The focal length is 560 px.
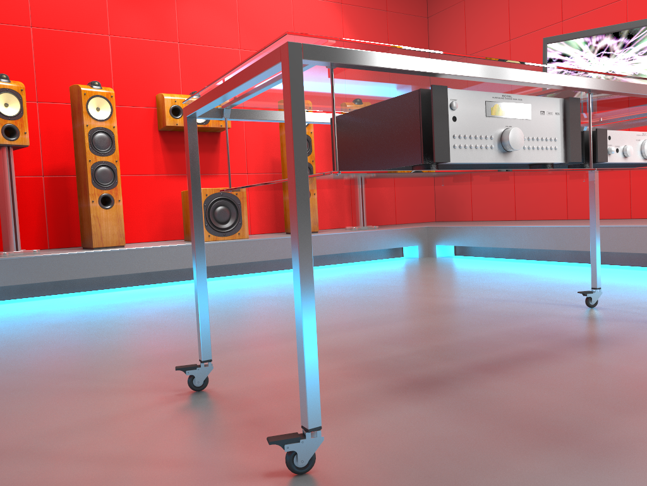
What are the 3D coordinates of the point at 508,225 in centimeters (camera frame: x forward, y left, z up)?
(381, -126, 12)

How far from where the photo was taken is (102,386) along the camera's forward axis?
1.43 meters

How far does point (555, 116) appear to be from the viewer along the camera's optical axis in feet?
4.02

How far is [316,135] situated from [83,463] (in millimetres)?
4154

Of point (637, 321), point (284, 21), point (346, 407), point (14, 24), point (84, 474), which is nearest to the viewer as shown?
point (84, 474)

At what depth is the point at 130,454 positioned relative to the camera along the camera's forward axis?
1.00 m

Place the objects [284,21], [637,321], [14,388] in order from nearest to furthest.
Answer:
[14,388]
[637,321]
[284,21]

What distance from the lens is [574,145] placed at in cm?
124

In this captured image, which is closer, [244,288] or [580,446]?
[580,446]

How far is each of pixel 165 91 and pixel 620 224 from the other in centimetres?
325

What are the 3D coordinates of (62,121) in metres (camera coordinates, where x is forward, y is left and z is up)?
(3.88, 1.81, 0.84)

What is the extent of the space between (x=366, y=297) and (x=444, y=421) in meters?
1.55

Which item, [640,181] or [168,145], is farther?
[168,145]

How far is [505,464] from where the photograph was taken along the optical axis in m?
0.89

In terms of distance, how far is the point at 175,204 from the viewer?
14.1 ft

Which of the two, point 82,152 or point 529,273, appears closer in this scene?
point 529,273

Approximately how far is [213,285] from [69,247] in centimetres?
123

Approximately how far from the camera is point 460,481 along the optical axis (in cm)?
84

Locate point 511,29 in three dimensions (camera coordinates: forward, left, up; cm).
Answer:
(464, -156, 177)

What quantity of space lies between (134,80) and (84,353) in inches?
112

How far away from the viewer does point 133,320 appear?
2.35 metres

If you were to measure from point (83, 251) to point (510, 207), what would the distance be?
11.1 ft

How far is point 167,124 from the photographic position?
13.2 feet
